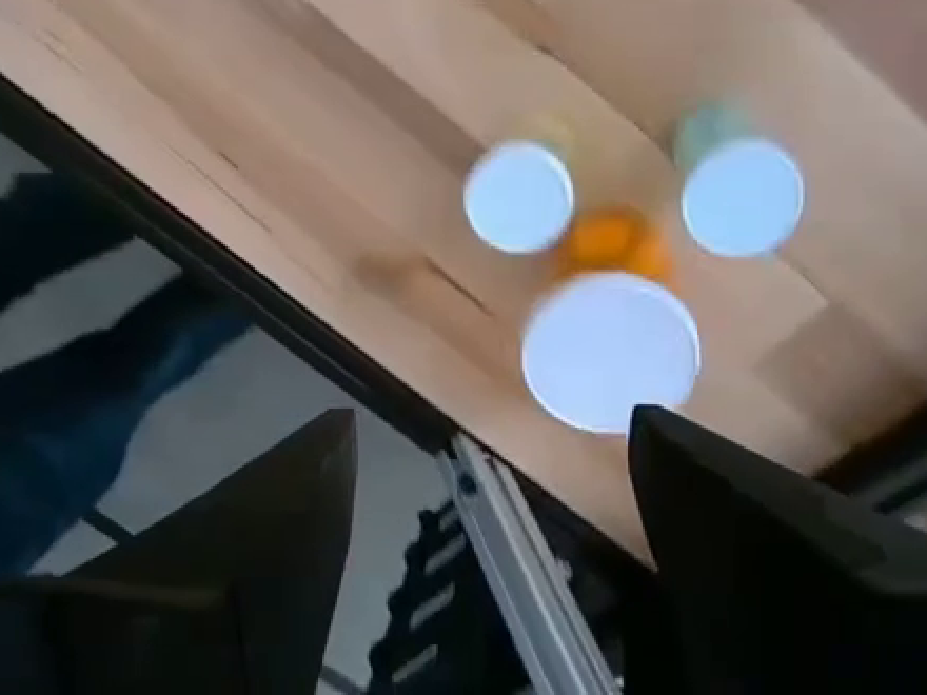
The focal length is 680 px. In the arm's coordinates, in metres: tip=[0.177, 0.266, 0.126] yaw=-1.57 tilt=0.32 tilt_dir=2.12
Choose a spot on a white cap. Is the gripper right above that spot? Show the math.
White cap: at (614, 335)
Spot straight below the gripper: (585, 172)
Offset right in the picture ≈ 0.016 m
Offset up in the picture ≈ -0.021 m
Picture right, in the arm's axes = (cos(yaw), sin(yaw)) = (cos(-1.57), sin(-1.57)) = (0.001, -1.000)
Picture up, in the arm's axes = (-sin(yaw), cos(yaw)) = (1.000, 0.001)
Move = offset right × picture right + offset up × picture up = 0.016 × (0.001, -1.000) + (-0.021) × (1.000, 0.001) = (-0.021, -0.016) m
Goal = tip + move = (0.177, 0.266) + (-0.021, -0.016) = (0.156, 0.250) m
Distance to move = √((-0.021)² + (-0.016)²) = 0.026 m
Lined up (within 0.02 m)? 0.026 ≥ 0.02, so no
